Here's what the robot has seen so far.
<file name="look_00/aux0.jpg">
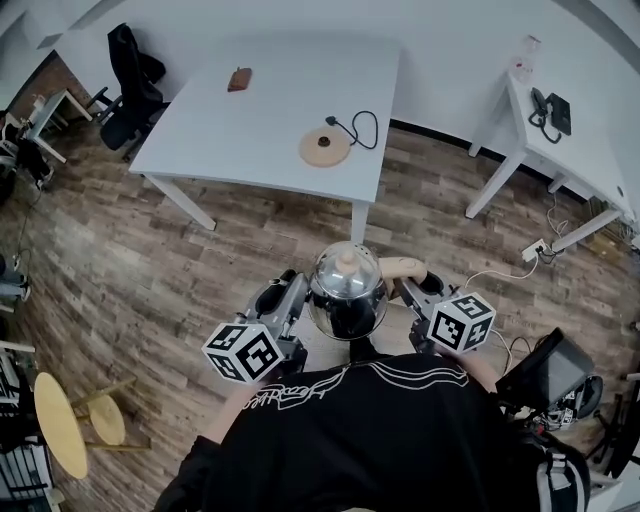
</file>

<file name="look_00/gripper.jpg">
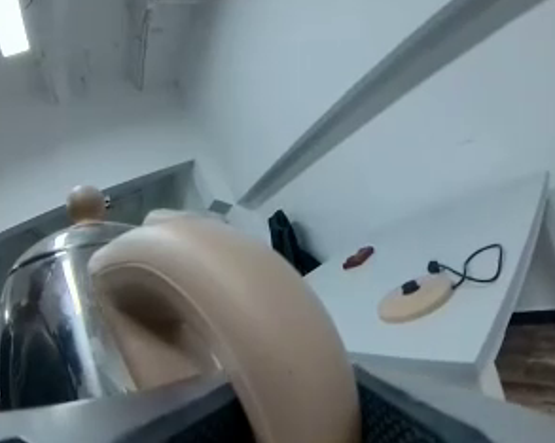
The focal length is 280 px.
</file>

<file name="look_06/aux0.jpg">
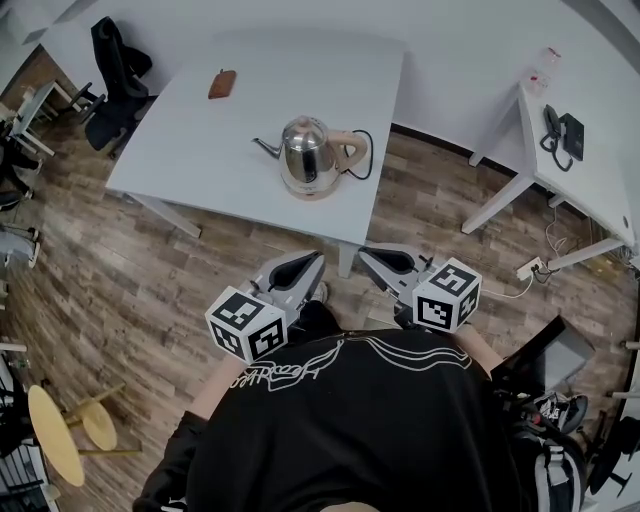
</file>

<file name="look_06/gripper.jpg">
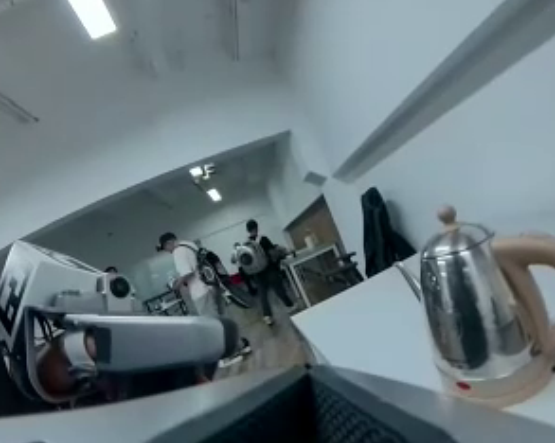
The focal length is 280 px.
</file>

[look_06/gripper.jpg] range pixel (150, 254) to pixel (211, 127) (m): 3.1
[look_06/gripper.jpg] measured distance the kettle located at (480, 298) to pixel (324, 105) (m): 2.2
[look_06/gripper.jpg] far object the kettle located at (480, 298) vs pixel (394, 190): pixel (394, 190)
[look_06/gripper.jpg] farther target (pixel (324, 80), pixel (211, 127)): pixel (211, 127)
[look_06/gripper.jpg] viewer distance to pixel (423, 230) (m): 1.8
